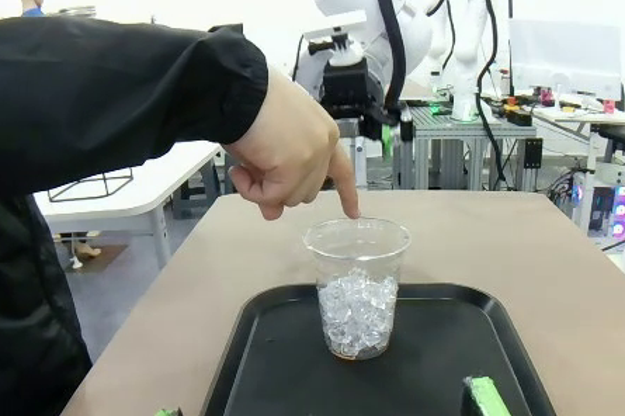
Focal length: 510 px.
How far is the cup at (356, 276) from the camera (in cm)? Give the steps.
Actual size ≈ 12.3 cm
Edge pixels: (356, 219), (356, 359)
Size in the image = 359 - 219 = 140 px
Distance = focal length × actual size / size in the image = 510 × 12.3 / 140 = 44.8 cm
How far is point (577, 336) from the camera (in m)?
0.453
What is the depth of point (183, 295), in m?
0.574
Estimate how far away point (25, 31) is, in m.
0.232
